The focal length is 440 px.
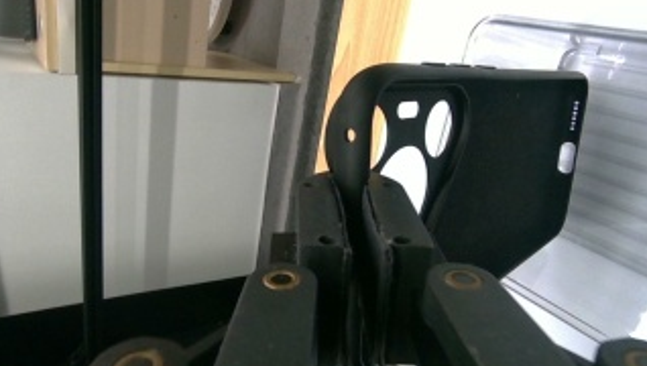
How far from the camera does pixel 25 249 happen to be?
112.9 cm

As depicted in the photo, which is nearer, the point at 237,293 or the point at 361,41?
the point at 361,41

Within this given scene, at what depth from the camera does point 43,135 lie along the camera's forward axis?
1.057 meters

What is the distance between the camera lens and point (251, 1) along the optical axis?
1664 millimetres

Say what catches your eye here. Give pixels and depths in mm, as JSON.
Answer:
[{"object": "tray", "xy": [643, 74], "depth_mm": 201}, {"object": "black phone case", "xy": [481, 165], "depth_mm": 147}]

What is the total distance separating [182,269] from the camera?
1449mm

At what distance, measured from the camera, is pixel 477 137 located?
0.455 ft

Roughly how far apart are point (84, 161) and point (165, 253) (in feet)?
1.884

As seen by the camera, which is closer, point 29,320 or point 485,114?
point 485,114

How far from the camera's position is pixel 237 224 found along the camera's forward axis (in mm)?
1519

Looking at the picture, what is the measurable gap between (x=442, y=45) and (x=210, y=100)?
43.45 inches

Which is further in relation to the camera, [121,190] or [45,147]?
[121,190]

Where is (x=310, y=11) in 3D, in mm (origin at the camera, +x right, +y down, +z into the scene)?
(-43, -541, 1389)

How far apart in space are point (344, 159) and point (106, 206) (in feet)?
4.230

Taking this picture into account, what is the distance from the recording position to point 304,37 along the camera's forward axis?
1.426 meters

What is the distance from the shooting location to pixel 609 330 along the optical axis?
0.723 ft

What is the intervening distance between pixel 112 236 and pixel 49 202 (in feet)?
0.678

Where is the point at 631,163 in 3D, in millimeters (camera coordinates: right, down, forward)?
(141, -9, 208)
